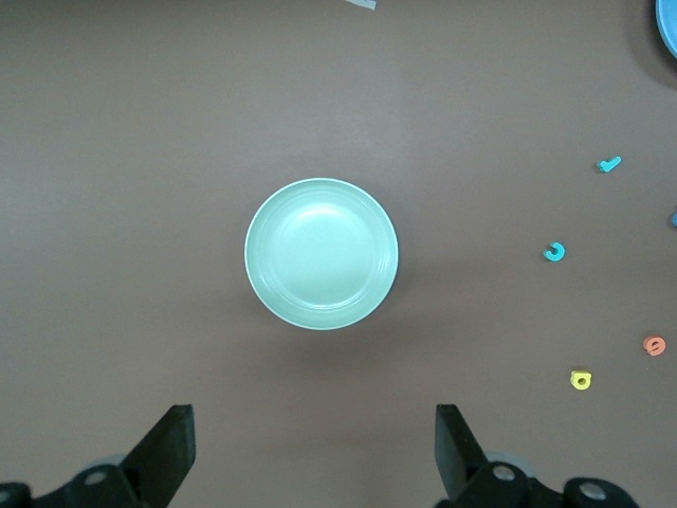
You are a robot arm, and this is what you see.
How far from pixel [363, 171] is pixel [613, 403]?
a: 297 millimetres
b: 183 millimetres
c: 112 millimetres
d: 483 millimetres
d
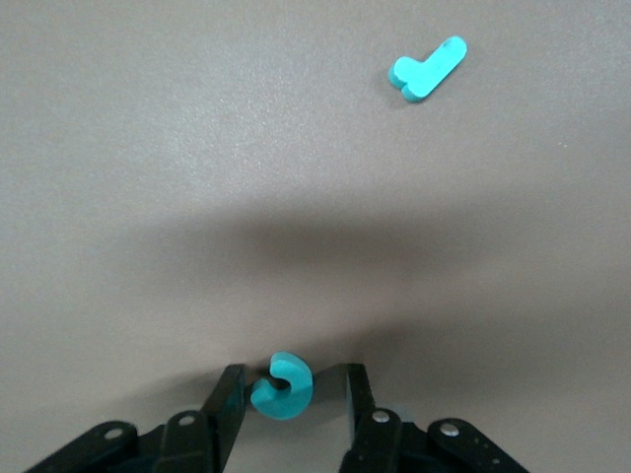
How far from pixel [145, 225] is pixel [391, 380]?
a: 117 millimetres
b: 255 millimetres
a
